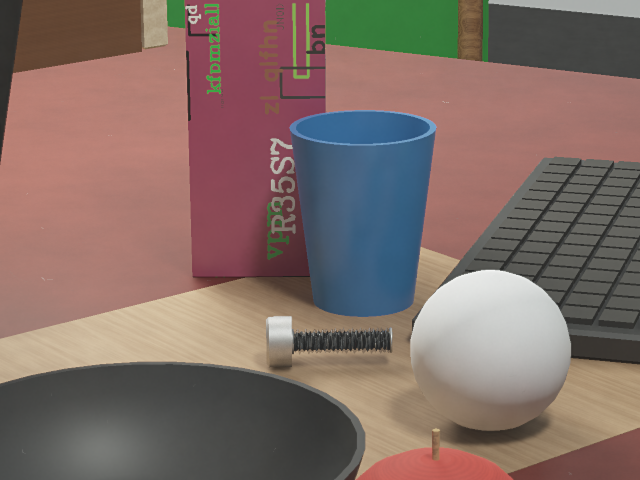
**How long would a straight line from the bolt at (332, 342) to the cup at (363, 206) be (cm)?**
About 8.0 centimeters.

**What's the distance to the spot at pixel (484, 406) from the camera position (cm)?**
The spot at pixel (484, 406) sits about 86.8 centimeters away.

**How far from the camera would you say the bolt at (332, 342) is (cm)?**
Approximately 96.7 centimeters.

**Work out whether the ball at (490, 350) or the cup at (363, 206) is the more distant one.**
The cup is the farther one.

